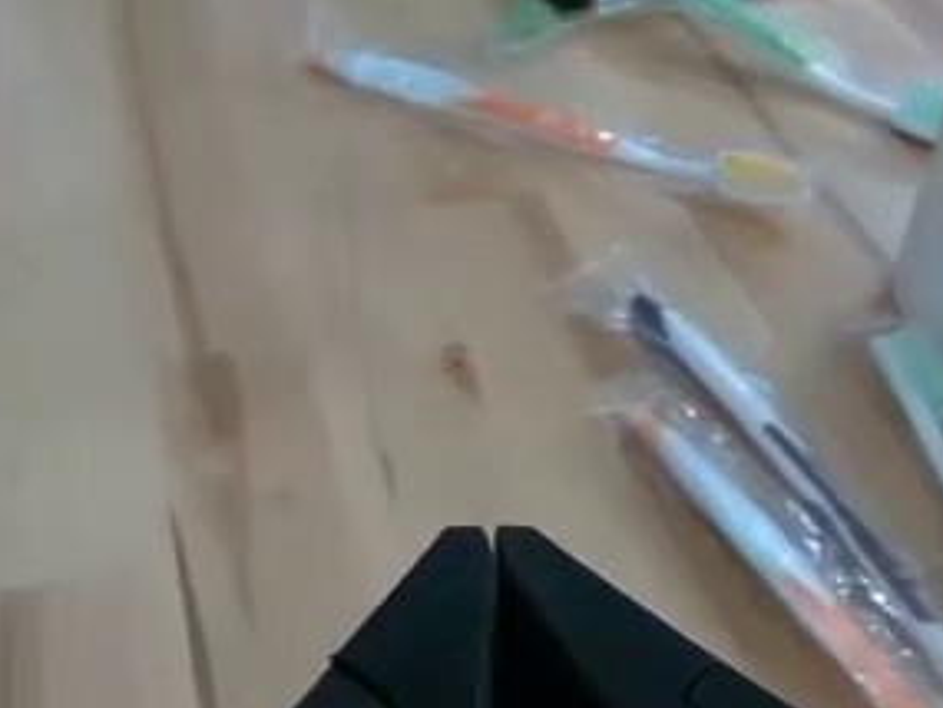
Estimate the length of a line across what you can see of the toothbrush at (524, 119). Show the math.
Real size ≈ 17.7 cm
Edges: (317, 65), (806, 194)
Size in pixels = √((806 − 317)² + (194 − 65)²) = 506 px
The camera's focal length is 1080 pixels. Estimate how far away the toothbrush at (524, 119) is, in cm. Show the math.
Distance = focal length × real size ÷ size in pixels = 1080 × 17.7 ÷ 506 = 37.8 cm
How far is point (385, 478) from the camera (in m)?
0.28
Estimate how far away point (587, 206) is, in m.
0.34
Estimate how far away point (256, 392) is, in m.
0.29
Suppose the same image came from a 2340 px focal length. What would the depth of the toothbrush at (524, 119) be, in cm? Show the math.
Distance = focal length × real size ÷ size in pixels = 2340 × 17.7 ÷ 506 = 81.9 cm
